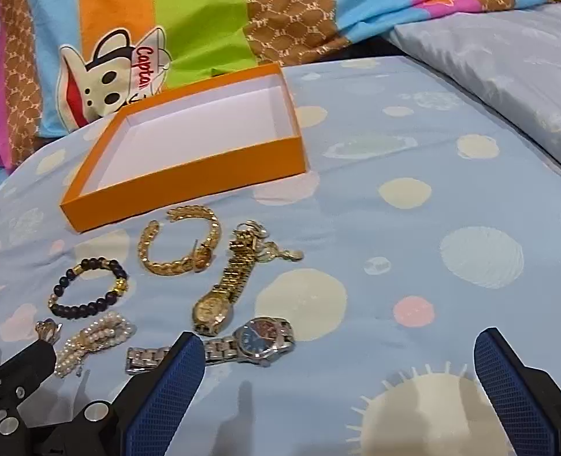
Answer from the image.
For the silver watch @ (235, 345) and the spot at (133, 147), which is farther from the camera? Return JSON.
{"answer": "spot at (133, 147)"}
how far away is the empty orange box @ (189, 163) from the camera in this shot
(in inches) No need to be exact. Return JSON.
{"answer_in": 10}
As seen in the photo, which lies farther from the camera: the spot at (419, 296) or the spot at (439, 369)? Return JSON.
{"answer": "spot at (419, 296)"}
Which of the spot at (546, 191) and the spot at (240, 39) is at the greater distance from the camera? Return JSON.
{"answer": "spot at (240, 39)"}
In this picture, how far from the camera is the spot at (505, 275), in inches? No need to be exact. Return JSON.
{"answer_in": 6}
